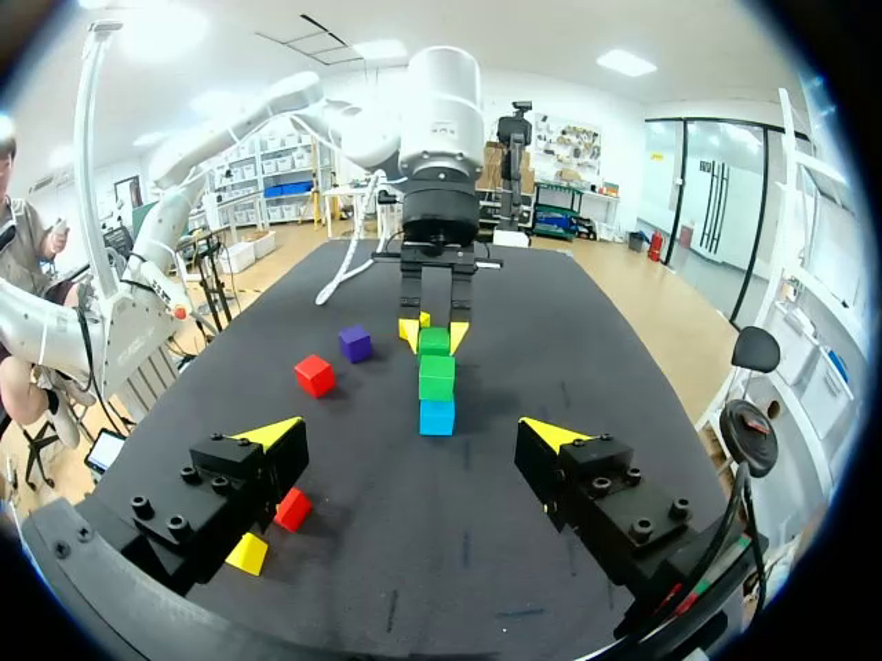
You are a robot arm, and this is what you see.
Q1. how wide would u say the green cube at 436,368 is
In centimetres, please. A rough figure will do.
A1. 3

